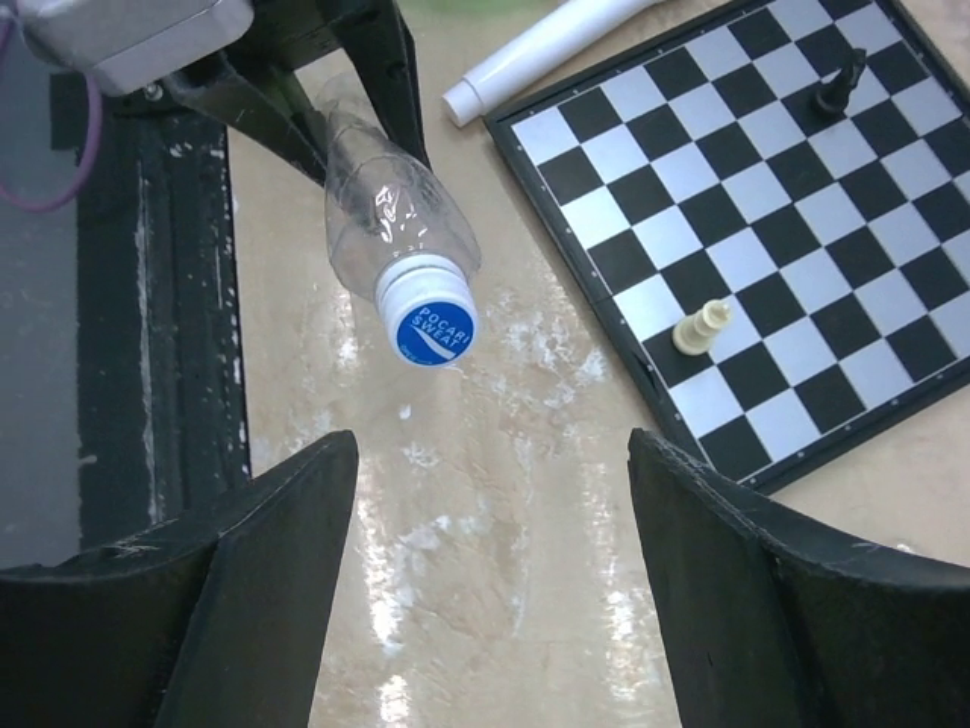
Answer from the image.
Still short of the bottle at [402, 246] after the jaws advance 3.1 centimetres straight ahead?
Yes
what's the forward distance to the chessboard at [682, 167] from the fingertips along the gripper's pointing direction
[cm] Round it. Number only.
29
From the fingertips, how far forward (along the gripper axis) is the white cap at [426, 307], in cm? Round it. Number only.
5
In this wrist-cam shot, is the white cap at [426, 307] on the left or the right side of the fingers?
left
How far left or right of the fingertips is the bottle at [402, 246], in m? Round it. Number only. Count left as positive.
0.03
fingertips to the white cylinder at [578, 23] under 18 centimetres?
No
